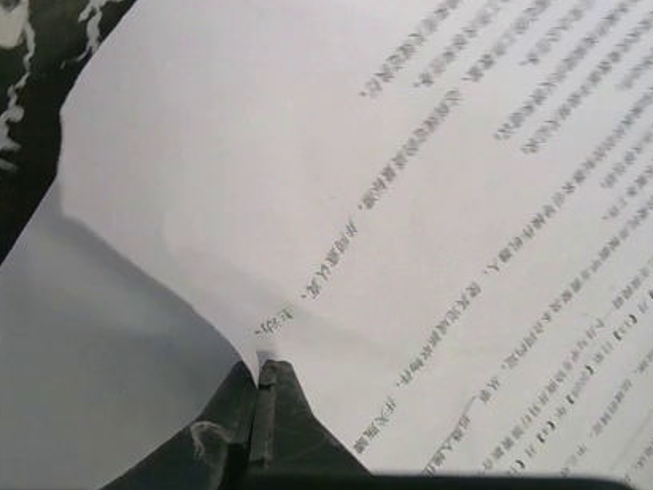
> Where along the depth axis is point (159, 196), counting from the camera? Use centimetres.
The camera is 14.8 cm from point (159, 196).
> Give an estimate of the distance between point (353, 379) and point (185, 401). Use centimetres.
The distance is about 4.4 cm.
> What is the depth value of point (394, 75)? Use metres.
Close to 0.168 m.
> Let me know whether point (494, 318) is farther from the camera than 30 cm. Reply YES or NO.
NO
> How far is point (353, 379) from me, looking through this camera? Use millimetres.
Somewhere near 175 mm.
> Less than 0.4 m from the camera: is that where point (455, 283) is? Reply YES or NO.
YES
